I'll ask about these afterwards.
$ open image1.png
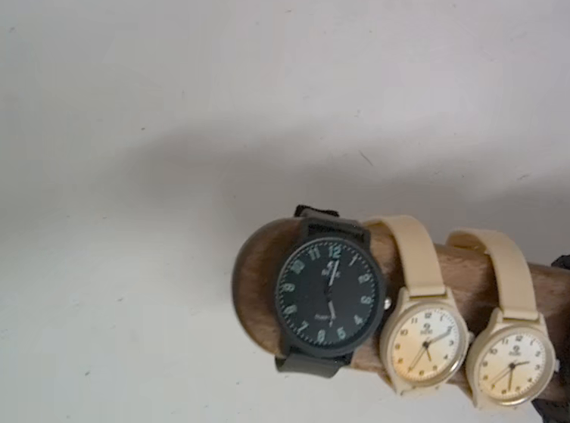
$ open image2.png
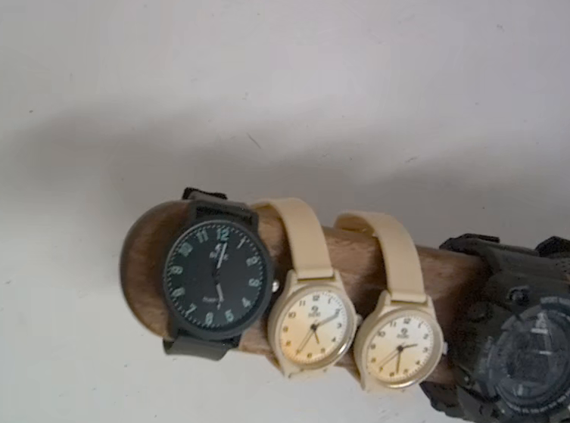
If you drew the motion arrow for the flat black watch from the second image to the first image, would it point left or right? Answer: right
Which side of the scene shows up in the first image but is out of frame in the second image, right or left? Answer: left
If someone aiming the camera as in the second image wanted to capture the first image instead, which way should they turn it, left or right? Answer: left
